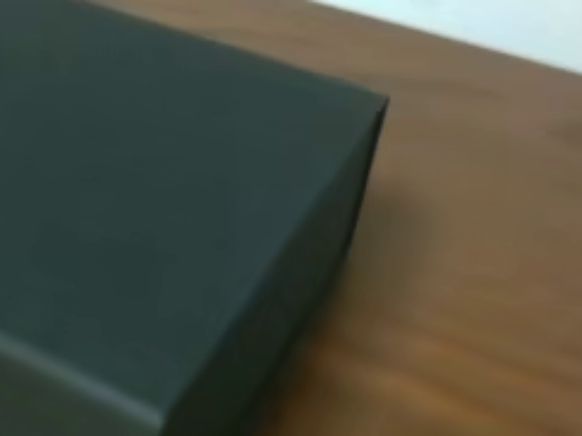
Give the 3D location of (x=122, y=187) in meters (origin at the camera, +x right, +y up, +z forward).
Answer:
(-0.052, 0.009, 0.240)

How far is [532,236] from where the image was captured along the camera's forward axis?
400mm

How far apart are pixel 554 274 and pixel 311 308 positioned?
134 millimetres

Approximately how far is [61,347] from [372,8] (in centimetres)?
46.9

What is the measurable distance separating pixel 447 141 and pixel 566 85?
0.132 metres

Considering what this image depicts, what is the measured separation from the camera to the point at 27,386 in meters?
0.189

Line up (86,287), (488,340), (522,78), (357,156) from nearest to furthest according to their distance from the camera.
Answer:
1. (86,287)
2. (357,156)
3. (488,340)
4. (522,78)

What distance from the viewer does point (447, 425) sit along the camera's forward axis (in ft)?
0.972

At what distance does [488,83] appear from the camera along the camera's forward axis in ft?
1.730

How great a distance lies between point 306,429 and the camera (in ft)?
0.932

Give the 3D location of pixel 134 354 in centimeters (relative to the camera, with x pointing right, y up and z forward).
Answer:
(-3.9, -3.4, 19.1)

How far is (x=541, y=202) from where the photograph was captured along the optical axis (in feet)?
1.397

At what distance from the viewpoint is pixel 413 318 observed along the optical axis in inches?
13.33

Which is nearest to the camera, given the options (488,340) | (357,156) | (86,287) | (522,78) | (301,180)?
(86,287)

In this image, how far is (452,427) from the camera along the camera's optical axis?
0.296m

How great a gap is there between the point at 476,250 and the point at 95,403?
24.3 centimetres

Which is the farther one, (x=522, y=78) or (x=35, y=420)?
(x=522, y=78)

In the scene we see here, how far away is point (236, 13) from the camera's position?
0.560m

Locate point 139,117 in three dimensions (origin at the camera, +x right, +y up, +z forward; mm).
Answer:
(-53, 35, 272)

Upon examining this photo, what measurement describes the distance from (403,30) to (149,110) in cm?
34.3

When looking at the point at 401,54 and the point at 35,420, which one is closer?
the point at 35,420

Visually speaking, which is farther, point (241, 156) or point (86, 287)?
point (241, 156)

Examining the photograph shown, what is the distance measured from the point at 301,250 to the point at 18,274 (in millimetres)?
90
